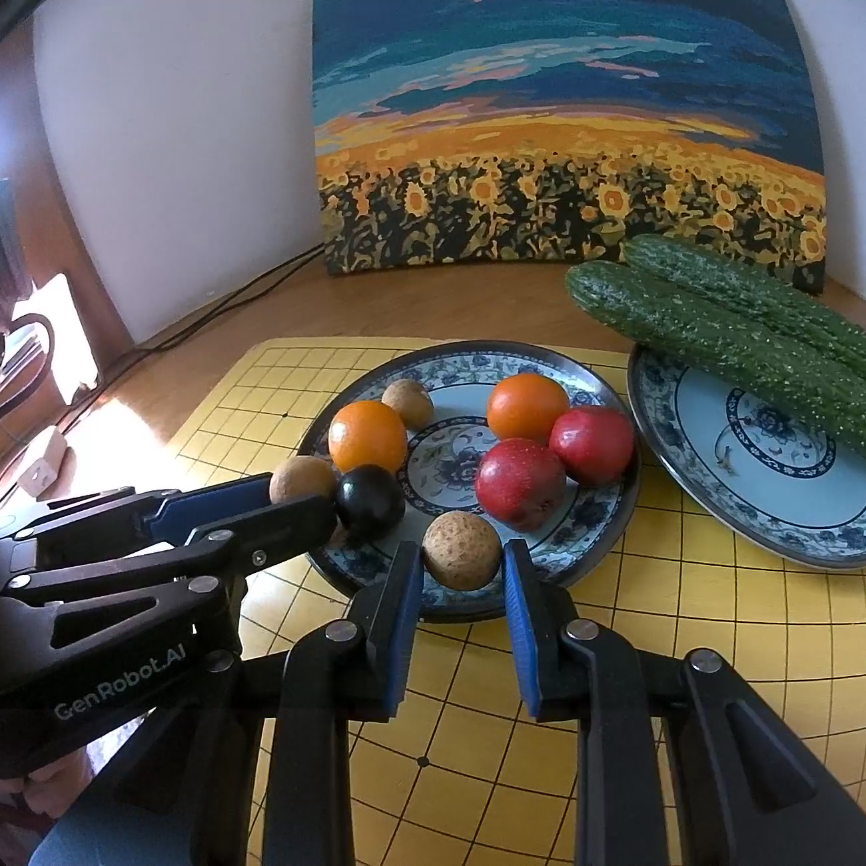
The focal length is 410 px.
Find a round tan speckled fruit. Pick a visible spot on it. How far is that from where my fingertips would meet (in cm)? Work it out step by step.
Where the fingertips would meet: pixel (468, 561), depth ~ 12.9 cm
Round tan speckled fruit: pixel (461, 545), depth ~ 11.3 cm
Ahead = object depth - fingertip depth = 11.3 - 12.9 = -1.6 cm
Right of the fingertips ~ -0.2 cm
Down from the fingertips ~ -0.9 cm
Straight-line distance = sqrt(ahead**2 + right**2 + down**2) = sqrt((-1.6)**2 + (-0.2)**2 + (-0.9)**2) = 1.8 cm
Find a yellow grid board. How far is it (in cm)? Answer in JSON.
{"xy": [461, 780], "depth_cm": 9.6}
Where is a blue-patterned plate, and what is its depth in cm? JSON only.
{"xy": [457, 374], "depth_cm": 21.5}
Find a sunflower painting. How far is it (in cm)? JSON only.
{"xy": [502, 130], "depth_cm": 27.1}
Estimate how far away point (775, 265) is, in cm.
26.1
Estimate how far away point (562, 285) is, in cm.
29.3
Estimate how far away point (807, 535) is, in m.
0.118
